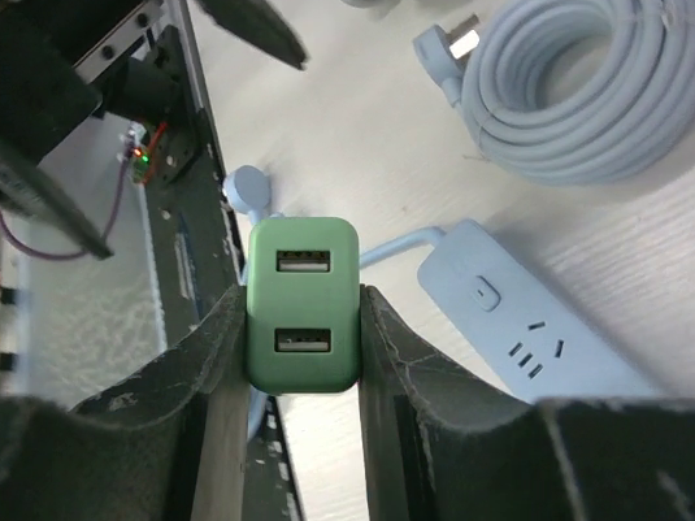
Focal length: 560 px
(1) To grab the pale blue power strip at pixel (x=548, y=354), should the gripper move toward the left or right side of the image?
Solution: right
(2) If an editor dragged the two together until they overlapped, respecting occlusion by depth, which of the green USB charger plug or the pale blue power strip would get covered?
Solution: the pale blue power strip
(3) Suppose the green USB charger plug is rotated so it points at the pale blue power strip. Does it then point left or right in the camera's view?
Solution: right
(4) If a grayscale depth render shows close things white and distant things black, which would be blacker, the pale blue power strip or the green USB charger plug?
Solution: the pale blue power strip
